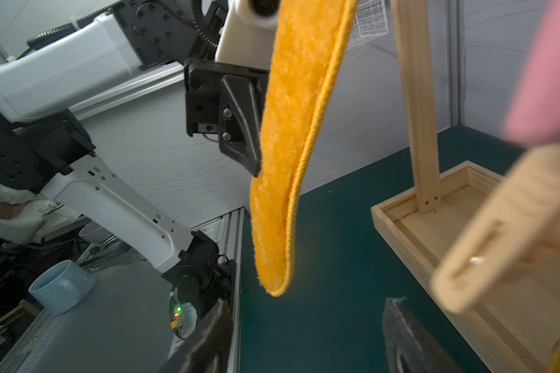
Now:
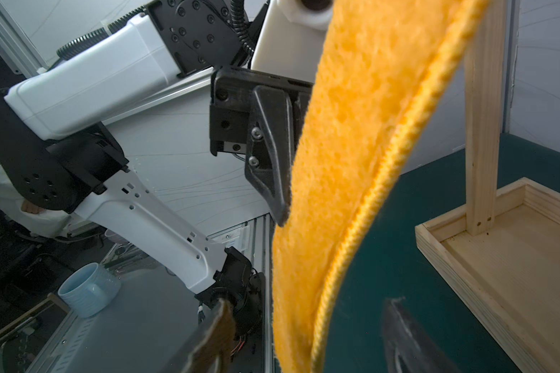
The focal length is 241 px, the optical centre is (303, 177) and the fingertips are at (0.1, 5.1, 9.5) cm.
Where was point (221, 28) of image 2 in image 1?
[178, 27]
